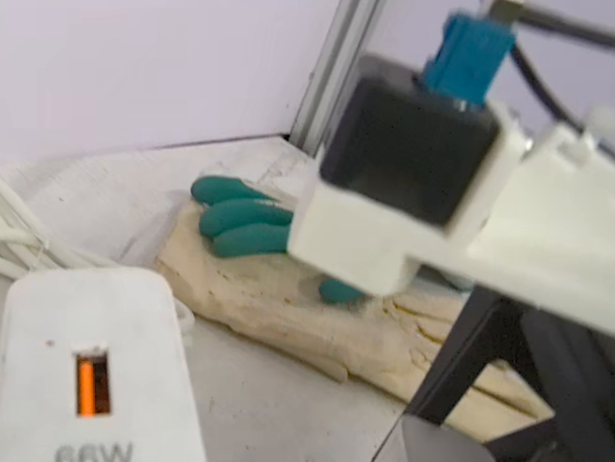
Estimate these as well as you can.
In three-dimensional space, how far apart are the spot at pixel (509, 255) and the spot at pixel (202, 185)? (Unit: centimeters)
About 33.1 cm apart.
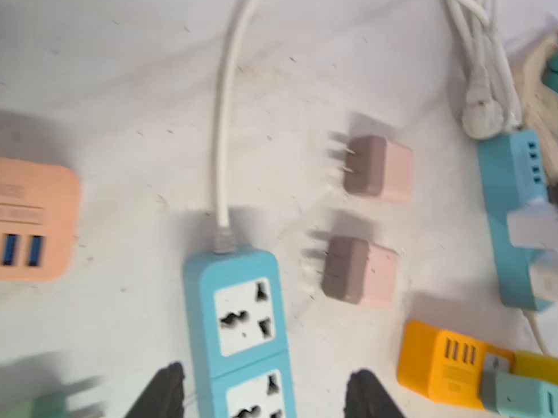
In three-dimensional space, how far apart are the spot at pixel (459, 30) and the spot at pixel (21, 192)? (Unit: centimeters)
About 37.0 cm apart.
